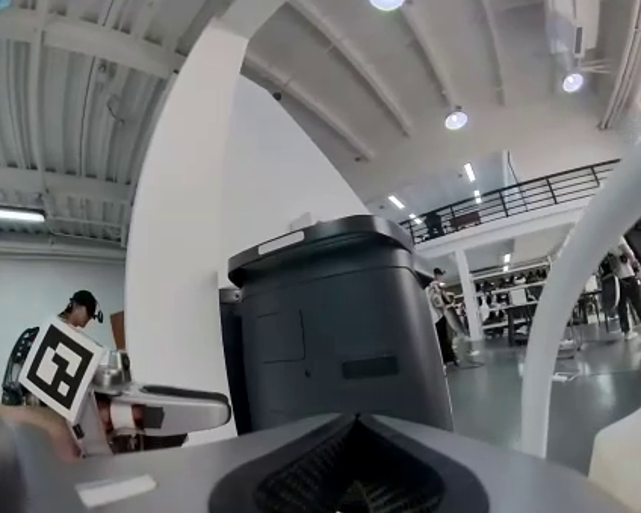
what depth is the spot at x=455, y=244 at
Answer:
4.97 m
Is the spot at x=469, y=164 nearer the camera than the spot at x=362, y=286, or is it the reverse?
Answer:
The spot at x=362, y=286
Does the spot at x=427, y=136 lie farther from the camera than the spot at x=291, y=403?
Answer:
Yes
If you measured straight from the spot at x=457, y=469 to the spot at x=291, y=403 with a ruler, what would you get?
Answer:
0.54 m
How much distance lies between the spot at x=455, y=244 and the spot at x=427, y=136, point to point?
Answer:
2.87 m
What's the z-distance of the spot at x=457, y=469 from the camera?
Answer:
0.04 m
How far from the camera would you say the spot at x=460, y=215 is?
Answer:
5.25 m
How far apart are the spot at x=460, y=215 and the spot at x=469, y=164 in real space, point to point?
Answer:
1.38 m
